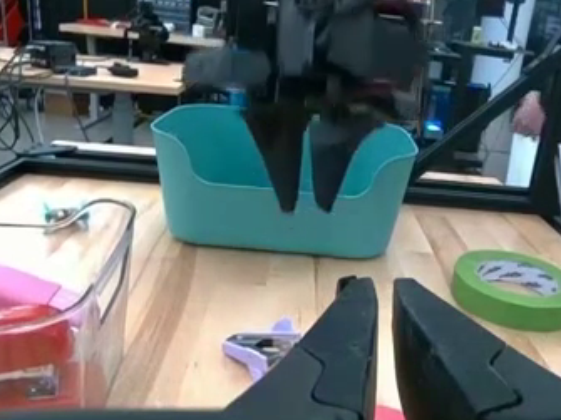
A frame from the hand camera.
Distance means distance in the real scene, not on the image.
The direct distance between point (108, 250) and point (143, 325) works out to 6.2 inches.
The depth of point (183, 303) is 18.7 inches.
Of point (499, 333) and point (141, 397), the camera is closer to point (141, 397).
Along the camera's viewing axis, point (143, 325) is 17.2 inches out.
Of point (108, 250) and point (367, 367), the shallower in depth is point (367, 367).
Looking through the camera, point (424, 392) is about 3.1 inches away.
